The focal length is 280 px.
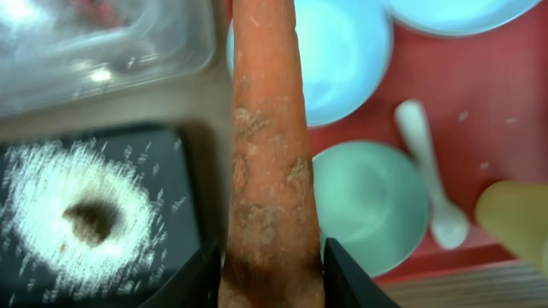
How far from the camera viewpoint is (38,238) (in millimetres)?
285

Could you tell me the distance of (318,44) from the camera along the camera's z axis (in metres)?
0.25

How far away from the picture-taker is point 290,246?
0.07 meters

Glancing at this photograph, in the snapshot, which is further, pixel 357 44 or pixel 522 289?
pixel 522 289

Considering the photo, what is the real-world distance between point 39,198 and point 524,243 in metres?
0.43

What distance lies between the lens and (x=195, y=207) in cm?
27.6

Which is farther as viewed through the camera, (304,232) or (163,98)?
(163,98)

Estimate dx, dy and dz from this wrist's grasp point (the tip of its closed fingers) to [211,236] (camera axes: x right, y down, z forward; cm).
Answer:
(-6.4, 5.0, 18.9)

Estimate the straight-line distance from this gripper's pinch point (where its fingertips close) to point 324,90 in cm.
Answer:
18.8

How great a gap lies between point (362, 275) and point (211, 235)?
0.786ft

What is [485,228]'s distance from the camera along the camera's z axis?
262 mm

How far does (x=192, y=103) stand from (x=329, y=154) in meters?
0.14

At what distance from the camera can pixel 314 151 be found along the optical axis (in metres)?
0.27

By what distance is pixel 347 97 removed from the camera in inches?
9.20

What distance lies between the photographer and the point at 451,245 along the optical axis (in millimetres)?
273

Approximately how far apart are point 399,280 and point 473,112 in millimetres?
174

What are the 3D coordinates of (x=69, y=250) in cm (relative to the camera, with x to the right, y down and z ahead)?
(-21.2, 9.9, 28.5)

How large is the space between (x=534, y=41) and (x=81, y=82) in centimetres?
40.8

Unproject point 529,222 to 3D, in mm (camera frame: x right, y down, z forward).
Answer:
(188, 49, 202)

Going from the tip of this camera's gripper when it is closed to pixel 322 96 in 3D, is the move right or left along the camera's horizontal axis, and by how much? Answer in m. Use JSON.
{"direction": "right", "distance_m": 0.044}

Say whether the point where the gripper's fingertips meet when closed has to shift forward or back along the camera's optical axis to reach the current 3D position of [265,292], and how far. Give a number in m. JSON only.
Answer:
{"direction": "back", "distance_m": 0.028}

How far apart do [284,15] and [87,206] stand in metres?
0.29

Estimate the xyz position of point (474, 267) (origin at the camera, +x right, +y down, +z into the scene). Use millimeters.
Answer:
(193, 109, 265)

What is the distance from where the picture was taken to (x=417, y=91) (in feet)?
0.83

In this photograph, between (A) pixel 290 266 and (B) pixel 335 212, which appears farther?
(B) pixel 335 212

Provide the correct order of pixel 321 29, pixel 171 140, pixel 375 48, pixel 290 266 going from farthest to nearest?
pixel 171 140 > pixel 321 29 > pixel 375 48 > pixel 290 266

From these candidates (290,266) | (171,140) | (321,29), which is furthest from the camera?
(171,140)
